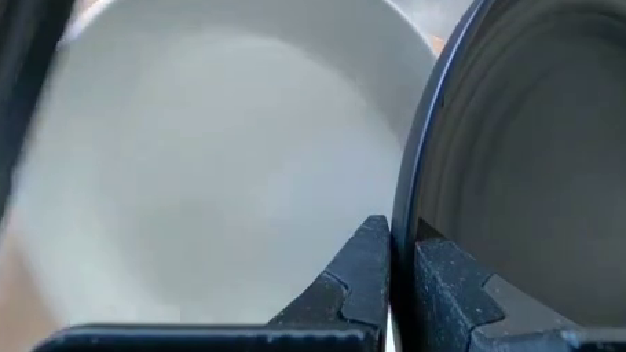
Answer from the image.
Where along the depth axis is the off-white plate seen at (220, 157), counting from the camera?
About 20.9cm

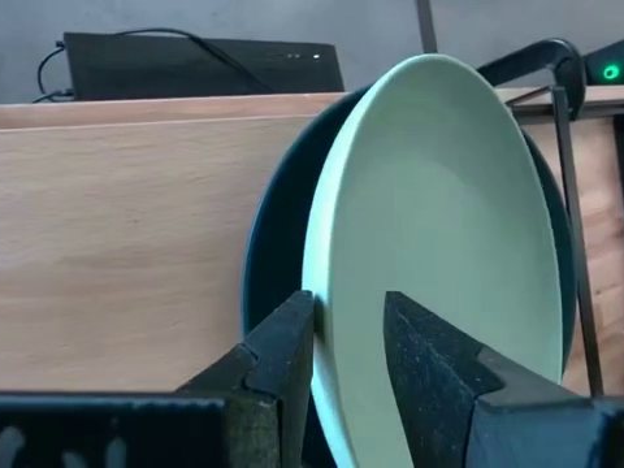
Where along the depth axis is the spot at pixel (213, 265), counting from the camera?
About 18.0cm

